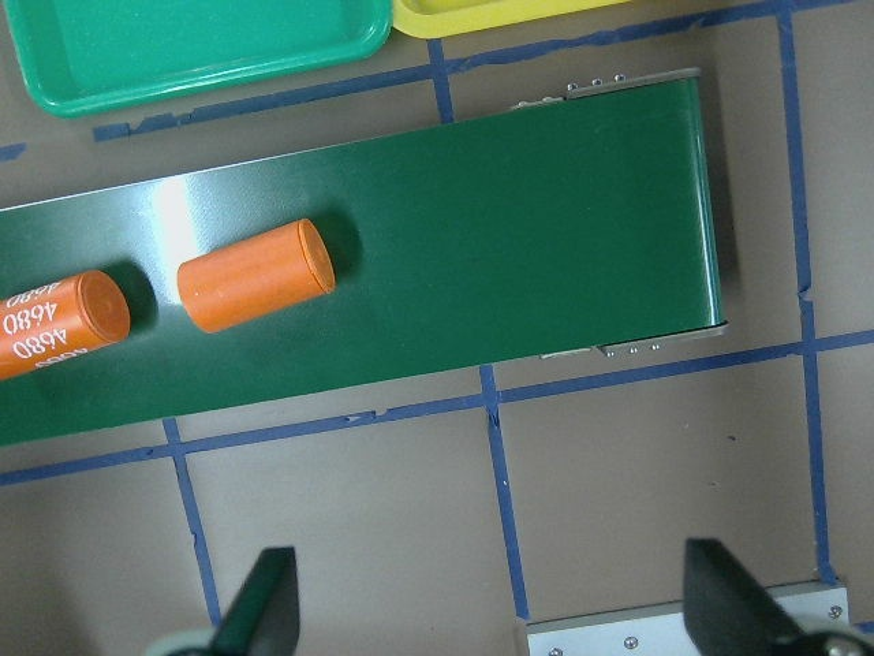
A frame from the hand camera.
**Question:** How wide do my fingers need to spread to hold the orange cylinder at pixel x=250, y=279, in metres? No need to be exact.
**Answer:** Somewhere near 0.04 metres.

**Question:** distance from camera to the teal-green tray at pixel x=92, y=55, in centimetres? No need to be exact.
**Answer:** Its depth is about 44 centimetres.

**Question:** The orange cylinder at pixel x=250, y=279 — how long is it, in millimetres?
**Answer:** It comes to about 88 millimetres.

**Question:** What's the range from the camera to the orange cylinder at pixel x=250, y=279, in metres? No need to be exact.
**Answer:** Roughly 0.37 metres.

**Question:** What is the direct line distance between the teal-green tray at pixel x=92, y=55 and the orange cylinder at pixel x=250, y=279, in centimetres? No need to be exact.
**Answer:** Roughly 22 centimetres in a straight line.

